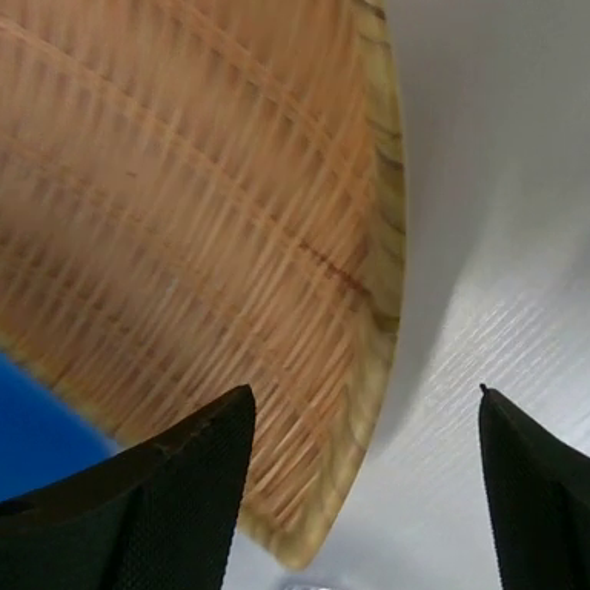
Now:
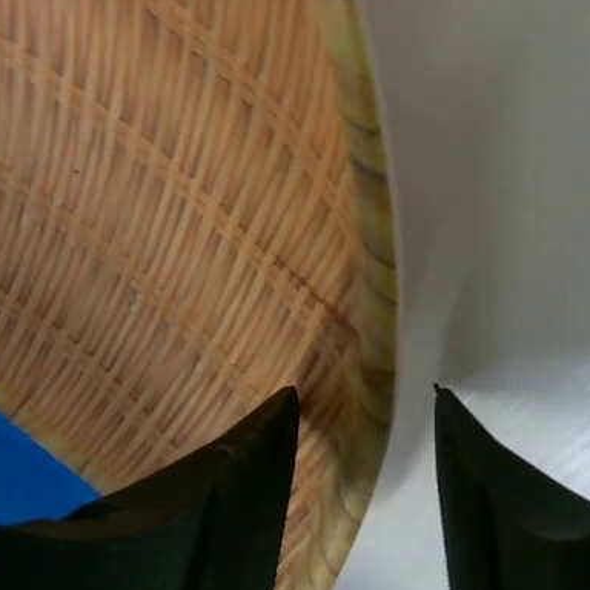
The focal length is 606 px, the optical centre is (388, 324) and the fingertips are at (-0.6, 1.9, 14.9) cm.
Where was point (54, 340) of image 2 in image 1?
[94, 319]
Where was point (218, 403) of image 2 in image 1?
[241, 368]
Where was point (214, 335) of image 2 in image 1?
[241, 310]
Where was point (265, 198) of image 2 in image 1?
[295, 194]
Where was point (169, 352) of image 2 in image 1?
[199, 327]
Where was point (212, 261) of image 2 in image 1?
[244, 248]
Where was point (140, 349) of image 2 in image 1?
[173, 325]
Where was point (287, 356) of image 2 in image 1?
[305, 323]
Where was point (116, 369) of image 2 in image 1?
[149, 344]
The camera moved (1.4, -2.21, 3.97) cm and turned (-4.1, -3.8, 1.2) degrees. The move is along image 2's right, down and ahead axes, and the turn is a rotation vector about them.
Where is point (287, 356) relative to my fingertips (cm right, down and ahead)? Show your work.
In image 1: (305, 323)
Lens distortion: small
Corrected for the turn = (305, 323) rotated by (4.1, 3.8, -1.2) degrees = (345, 281)
Shift in y = 281 - 356 = -75 px
Pixels from centre = 281 - 324 = -43 px
Depth = (focal length * move down - pixels from centre * move ahead) / shift = (606 * (-2.21) - (-43) * 3.97) / (-75) = (-1339.26 - (-170.71)) / (-75) = -1168.55 / (-75) = 15.6 cm
Right of the camera = (x - centre x) * depth / focal length = (287 - 388) * 15.6 / 606 = -2.6 cm
Down from the camera = (y - centre y) * depth / focal length = (356 - 324) * 15.6 / 606 = 0.8 cm
Offset = (right, down, depth) - fingertips = (-2.6, 0.8, 15.6) - (-0.6, 1.9, 14.9) = (-2.0, -1.1, 0.7) cm
Between the fingers? maybe
